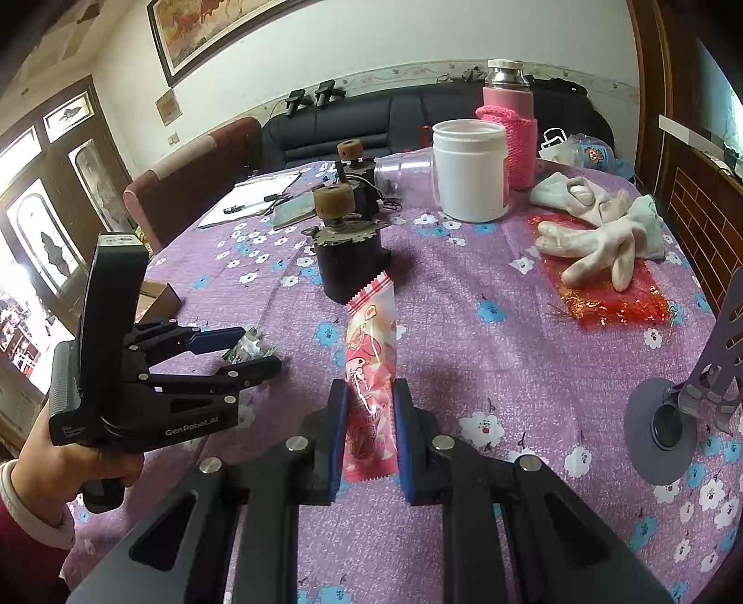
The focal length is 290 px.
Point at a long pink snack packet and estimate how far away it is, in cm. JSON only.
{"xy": [370, 456], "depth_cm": 10.3}
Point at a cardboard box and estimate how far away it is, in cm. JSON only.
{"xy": [158, 300], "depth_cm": 28.7}
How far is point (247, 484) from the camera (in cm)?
6.2
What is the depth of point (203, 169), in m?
1.230
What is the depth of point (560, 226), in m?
0.227
